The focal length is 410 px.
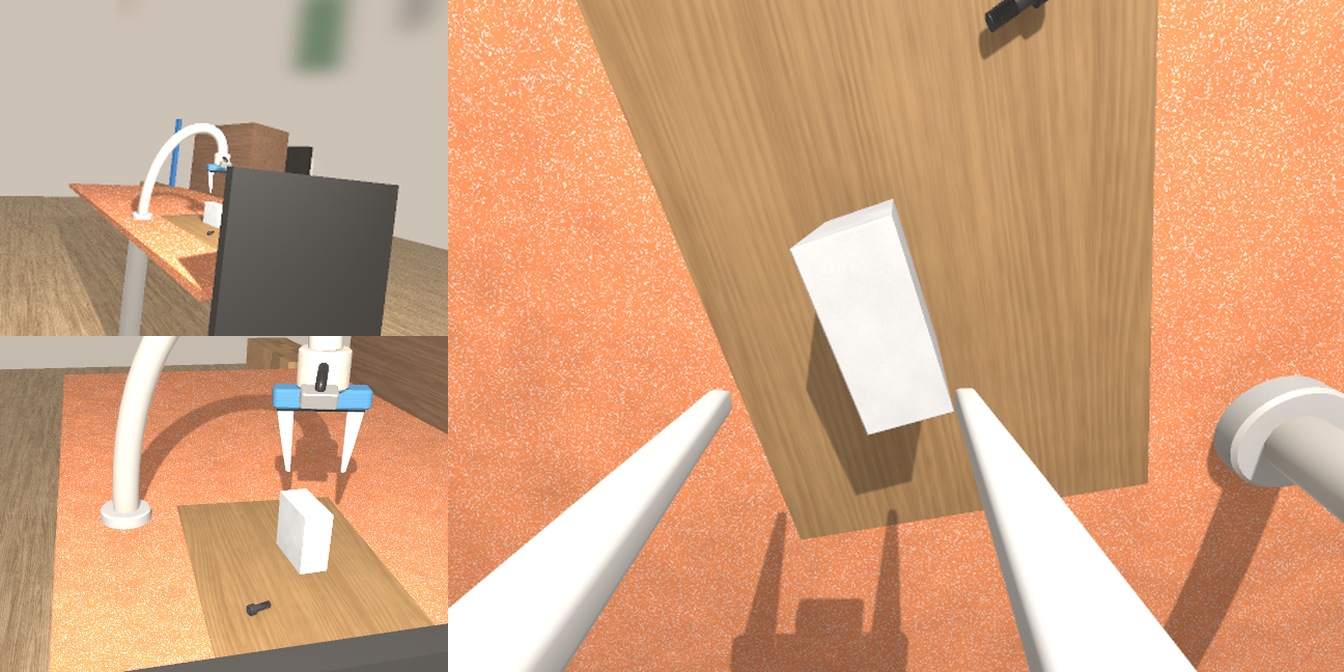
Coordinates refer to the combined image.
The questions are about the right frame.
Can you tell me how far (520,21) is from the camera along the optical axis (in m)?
0.22

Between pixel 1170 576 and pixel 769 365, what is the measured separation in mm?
414

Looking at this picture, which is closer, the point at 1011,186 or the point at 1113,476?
the point at 1011,186

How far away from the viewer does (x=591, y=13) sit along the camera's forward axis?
0.22m

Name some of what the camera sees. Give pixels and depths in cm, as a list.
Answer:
- box (875, 317): 18.1 cm

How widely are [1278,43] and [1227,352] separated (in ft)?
0.62

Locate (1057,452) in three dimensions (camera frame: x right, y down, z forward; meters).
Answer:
(0.130, 0.094, 0.329)

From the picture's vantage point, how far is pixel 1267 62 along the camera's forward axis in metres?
0.23

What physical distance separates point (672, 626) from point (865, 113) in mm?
501

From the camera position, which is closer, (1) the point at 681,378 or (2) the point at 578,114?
(2) the point at 578,114

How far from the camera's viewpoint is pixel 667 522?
1.173ft

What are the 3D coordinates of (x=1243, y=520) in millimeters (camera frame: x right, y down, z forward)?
(304, 161, 357)

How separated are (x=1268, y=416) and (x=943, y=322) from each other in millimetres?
244

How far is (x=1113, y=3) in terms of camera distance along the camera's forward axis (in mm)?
217

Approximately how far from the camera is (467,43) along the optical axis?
0.23 m

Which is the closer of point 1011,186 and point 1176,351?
point 1011,186

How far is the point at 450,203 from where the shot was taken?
10.10 inches

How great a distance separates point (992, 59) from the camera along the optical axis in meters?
0.23
